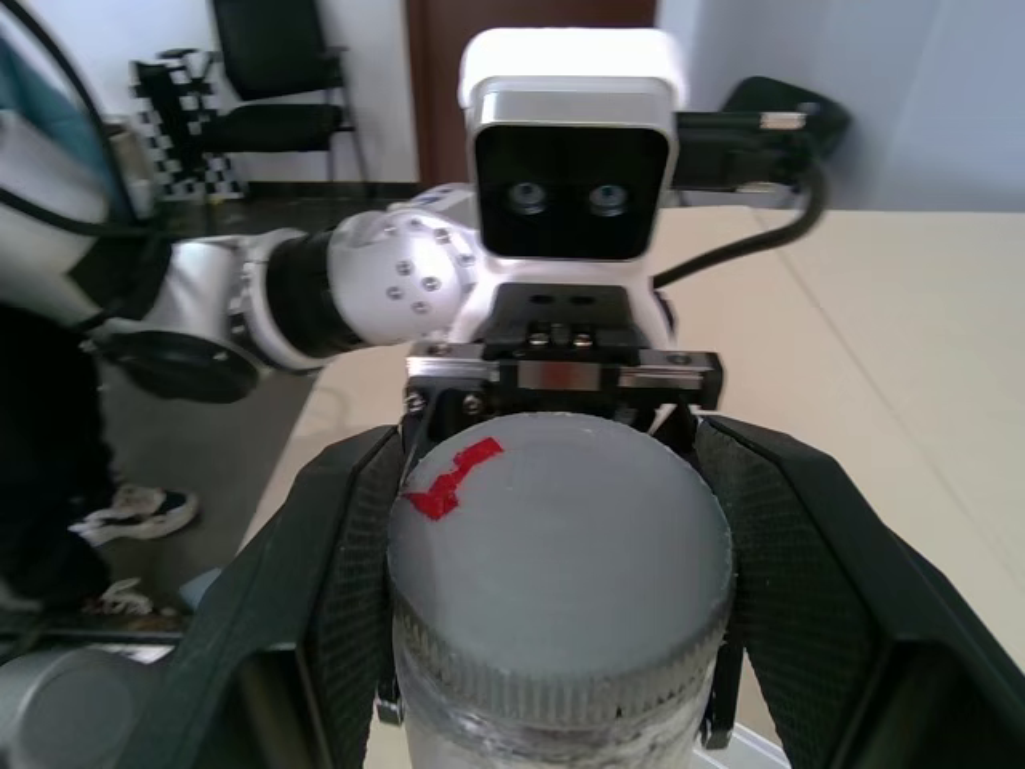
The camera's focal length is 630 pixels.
the grey ribbed lid at (564, 591) real width (cm): 4.2
